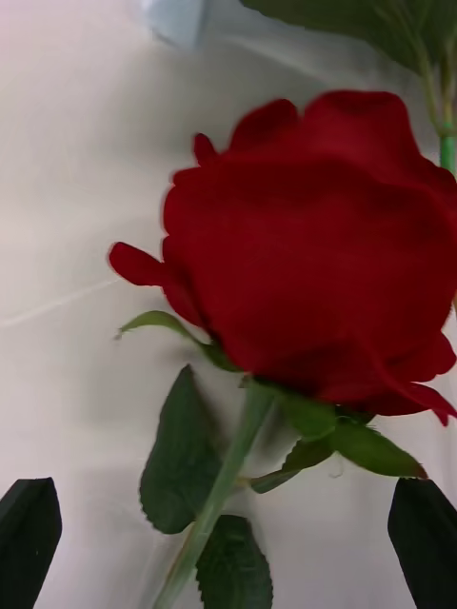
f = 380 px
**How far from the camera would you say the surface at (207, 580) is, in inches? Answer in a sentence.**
The surface at (207, 580) is at a depth of 5.2 inches.

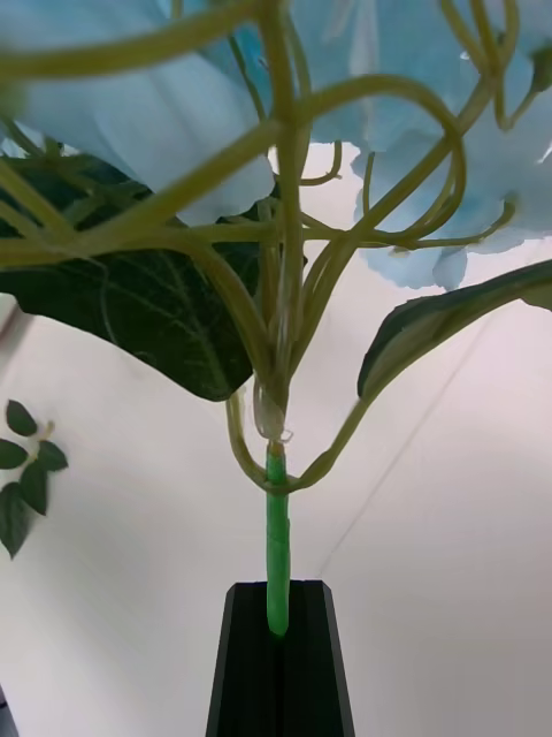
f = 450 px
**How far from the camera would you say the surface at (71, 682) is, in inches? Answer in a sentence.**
The surface at (71, 682) is at a depth of 14.6 inches.

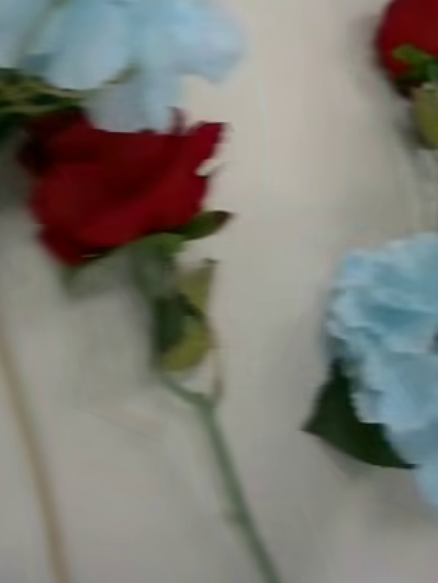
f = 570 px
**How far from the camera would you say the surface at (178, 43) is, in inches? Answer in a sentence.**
The surface at (178, 43) is at a depth of 6.6 inches.

